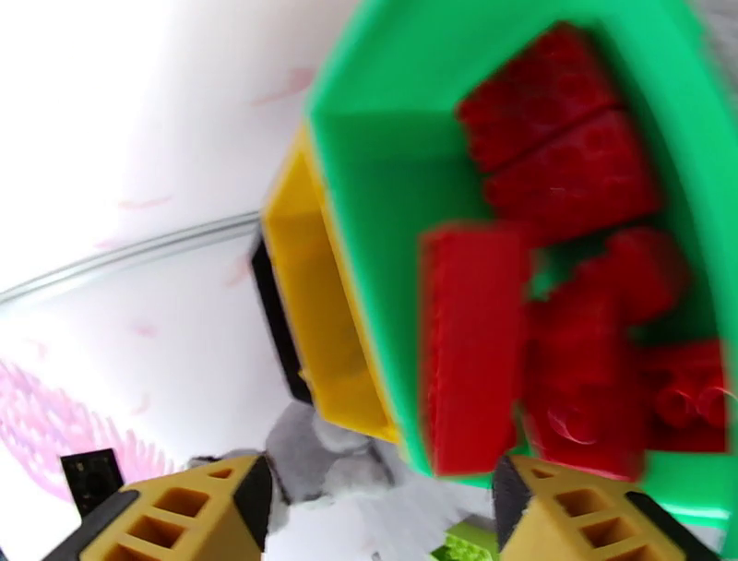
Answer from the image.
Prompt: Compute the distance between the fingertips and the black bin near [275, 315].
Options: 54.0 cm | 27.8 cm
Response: 27.8 cm

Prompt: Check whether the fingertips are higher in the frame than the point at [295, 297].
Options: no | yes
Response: no

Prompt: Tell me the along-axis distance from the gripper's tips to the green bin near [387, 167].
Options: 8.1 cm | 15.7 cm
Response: 8.1 cm

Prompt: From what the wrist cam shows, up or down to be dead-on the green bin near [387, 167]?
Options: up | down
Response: up

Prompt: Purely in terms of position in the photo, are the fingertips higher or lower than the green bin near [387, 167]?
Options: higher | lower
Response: lower

